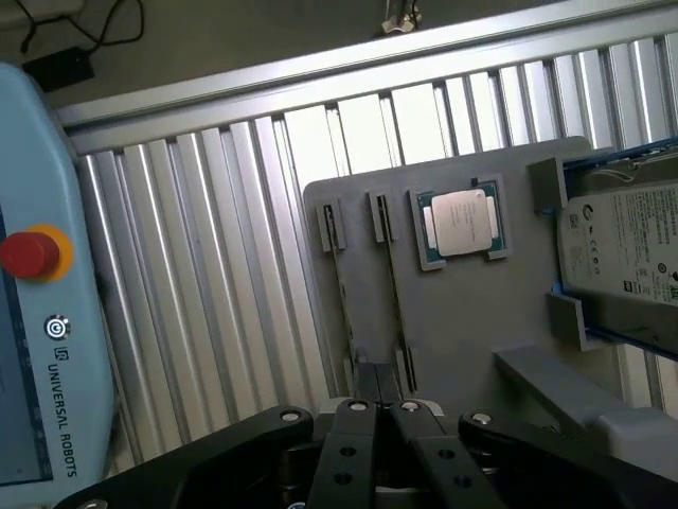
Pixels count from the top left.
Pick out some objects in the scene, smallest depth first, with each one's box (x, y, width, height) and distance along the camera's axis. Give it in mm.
1. computer processor chip: [431, 189, 62, 68], 284 mm
2. gray plastic tray: [304, 138, 317, 277], 302 mm
3. black power adapter: [22, 47, 72, 45], 1129 mm

